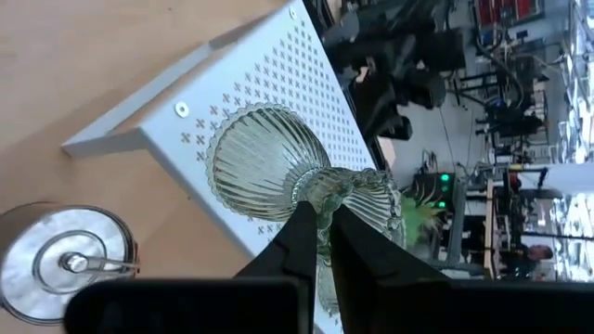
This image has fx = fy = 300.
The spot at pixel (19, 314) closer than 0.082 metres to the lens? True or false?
false
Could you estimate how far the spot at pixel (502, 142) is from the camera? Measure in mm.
4205 millimetres
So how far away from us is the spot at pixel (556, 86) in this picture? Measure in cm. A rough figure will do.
384 centimetres
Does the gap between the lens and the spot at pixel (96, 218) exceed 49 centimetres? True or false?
false
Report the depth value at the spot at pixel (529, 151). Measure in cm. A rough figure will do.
404 centimetres
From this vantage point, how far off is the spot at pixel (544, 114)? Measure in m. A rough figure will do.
3.93 metres
